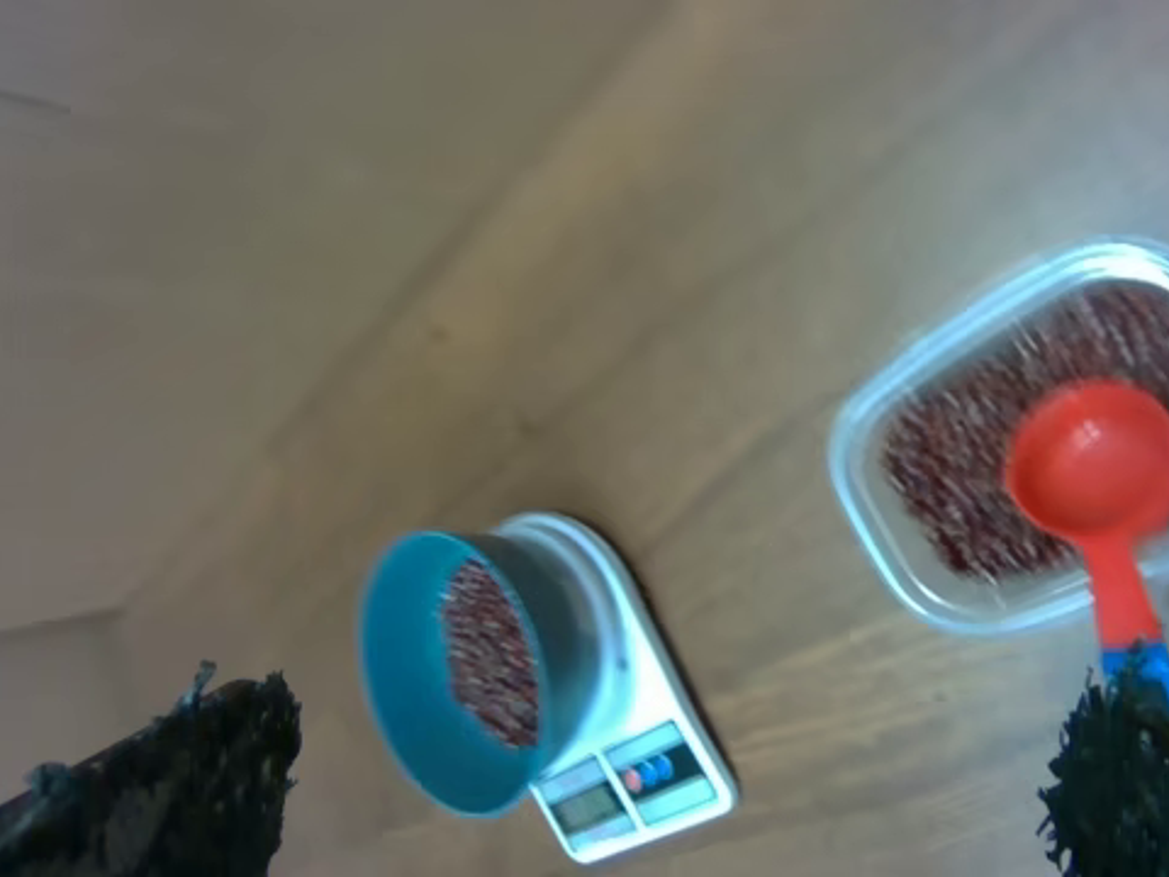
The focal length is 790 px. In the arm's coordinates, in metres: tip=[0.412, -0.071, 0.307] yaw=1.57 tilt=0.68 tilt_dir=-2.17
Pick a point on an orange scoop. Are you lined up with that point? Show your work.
Orange scoop: at (1097, 473)
Going straight down, the gripper lands at: (1058, 486)
Offset right in the image ≈ 0.013 m
Offset up in the image ≈ 0.005 m
Image right, in the arm's axes = (cos(yaw), sin(yaw)) = (cos(1.57), sin(1.57)) = (0.001, 1.000)
Image up, in the arm's axes = (-sin(yaw), cos(yaw)) = (-1.000, 0.001)
Move = offset right · image right + offset up · image up = 0.013 · (0.001, 1.000) + 0.005 · (-1.000, 0.001) = (-0.005, 0.013) m
New position = tip + move = (0.412, -0.071) + (-0.005, 0.013) = (0.407, -0.058) m
Distance to move = √((-0.005)² + 0.013²) = 0.014 m
Lined up (within 0.02 m)? 0.014 < 0.02, so yes
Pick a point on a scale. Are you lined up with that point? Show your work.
Scale: at (636, 783)
Going straight down, the gripper lands at: (1058, 486)
Offset right in the image ≈ -0.240 m
Offset up in the image ≈ -0.209 m
Image right, in the arm's axes = (cos(yaw), sin(yaw)) = (cos(1.57), sin(1.57)) = (0.001, 1.000)
Image up, in the arm's axes = (-sin(yaw), cos(yaw)) = (-1.000, 0.001)
Move = offset right · image right + offset up · image up = -0.240 · (0.001, 1.000) + (-0.209) · (-1.000, 0.001) = (0.209, -0.240) m
New position = tip + move = (0.412, -0.071) + (0.209, -0.240) = (0.621, -0.311) m
Distance to move = √(0.209² + (-0.240)²) = 0.318 m
Lined up (within 0.02 m)? 0.318 ≥ 0.02, so no
